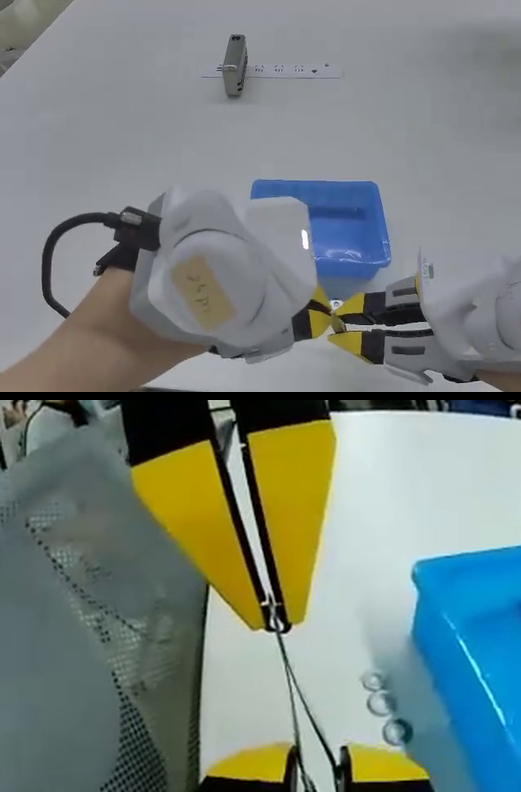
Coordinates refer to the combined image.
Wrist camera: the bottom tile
- Is it the white table seen at <492, 494> or the point at <134, 722> that's closer to the camera? Answer in a sentence.
- The point at <134, 722> is in front.
- The point at <121, 574> and the point at <505, 731>: which one is nearer to the camera? Answer in a sentence.
- The point at <505, 731> is in front.
- Quick one: depth of the point at <230, 453>? Tell me briefly.
- Estimated at 19.8 inches.
